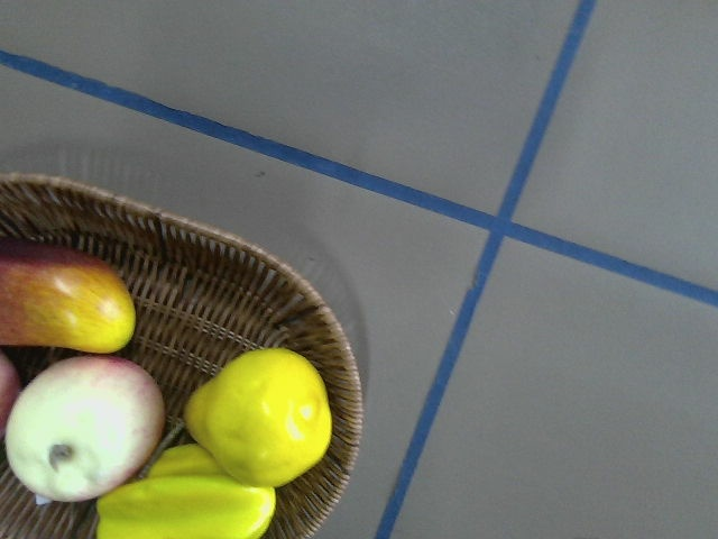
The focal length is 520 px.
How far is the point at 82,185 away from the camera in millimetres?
286

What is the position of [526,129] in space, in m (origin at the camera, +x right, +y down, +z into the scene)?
(0.106, -0.088, 0.331)

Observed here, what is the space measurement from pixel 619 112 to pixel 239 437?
30.1 centimetres

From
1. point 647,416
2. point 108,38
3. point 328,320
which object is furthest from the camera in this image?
point 647,416

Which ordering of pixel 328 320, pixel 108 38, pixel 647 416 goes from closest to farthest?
pixel 328 320
pixel 108 38
pixel 647 416

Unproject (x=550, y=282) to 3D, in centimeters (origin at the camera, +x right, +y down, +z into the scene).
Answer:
(12.6, 1.0, 34.3)

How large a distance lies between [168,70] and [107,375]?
0.19 meters

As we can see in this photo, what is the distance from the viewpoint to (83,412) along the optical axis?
0.27 m

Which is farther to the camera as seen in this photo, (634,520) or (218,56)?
(634,520)

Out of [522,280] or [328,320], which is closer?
[328,320]

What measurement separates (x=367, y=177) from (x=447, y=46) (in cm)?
9.5

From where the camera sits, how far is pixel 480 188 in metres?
0.34

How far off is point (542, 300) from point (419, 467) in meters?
0.14

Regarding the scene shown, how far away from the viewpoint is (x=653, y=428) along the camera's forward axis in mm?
357

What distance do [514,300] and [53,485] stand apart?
0.950 feet

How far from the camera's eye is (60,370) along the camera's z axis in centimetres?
28.3

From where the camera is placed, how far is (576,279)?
0.34m

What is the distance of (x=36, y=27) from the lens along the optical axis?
0.32 m

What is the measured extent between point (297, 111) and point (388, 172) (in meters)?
0.07

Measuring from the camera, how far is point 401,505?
14.22 inches

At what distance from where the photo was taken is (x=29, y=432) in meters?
0.27

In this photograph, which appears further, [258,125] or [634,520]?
[634,520]

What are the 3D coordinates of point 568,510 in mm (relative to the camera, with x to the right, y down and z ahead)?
(146, 170, 363)
